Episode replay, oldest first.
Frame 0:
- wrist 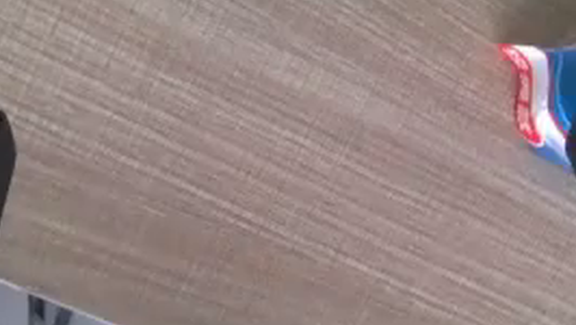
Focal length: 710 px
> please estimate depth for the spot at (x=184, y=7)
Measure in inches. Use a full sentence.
The distance between the lens and the spot at (x=184, y=7) is 11 inches.
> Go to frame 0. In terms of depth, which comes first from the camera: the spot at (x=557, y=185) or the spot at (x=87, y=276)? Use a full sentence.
Of the spot at (x=557, y=185) and the spot at (x=87, y=276), the camera is closer to the spot at (x=87, y=276).
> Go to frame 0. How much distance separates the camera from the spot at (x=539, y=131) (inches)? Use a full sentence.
From where the picture was taken, the spot at (x=539, y=131) is about 12 inches away.
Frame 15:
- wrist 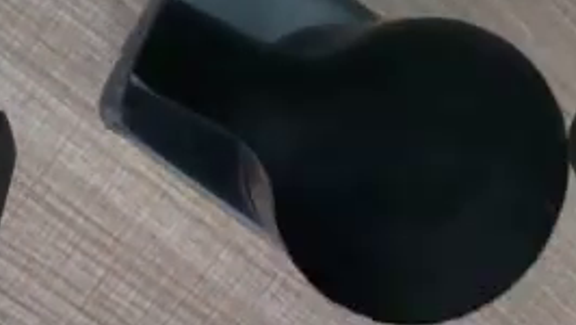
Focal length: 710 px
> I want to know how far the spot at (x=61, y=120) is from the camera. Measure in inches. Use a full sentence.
The spot at (x=61, y=120) lies at roughly 8 inches from the camera.
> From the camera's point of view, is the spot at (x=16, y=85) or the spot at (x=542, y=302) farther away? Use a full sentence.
Of the spot at (x=542, y=302) and the spot at (x=16, y=85), the camera is farther from the spot at (x=542, y=302).
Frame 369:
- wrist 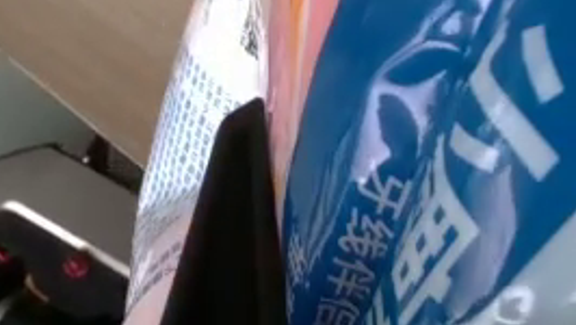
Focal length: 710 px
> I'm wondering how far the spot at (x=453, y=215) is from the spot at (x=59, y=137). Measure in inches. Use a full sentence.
Measured in 3D, the distance from the spot at (x=59, y=137) to the spot at (x=453, y=215) is 45 inches.
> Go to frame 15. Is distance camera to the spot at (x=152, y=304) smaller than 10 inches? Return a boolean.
True
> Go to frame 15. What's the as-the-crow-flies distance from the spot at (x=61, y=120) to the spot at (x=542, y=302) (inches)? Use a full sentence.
The segment joining the spot at (x=61, y=120) and the spot at (x=542, y=302) has a length of 7 inches.
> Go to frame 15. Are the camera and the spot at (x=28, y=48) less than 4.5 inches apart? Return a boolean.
False
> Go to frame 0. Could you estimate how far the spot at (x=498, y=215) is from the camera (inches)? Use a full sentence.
The camera sees the spot at (x=498, y=215) at a depth of 13 inches.
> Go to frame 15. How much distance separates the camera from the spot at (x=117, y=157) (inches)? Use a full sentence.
The estimated depth of the spot at (x=117, y=157) from the camera is 8 inches.
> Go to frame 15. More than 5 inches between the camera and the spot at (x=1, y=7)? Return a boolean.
True
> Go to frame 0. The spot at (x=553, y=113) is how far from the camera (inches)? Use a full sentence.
The range from the camera to the spot at (x=553, y=113) is 11 inches.
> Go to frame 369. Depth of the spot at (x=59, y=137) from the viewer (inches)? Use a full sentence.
The distance from the camera to the spot at (x=59, y=137) comes out to 45 inches.
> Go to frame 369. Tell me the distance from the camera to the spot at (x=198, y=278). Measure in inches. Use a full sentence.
Seen from the camera, the spot at (x=198, y=278) lies at a depth of 3 inches.
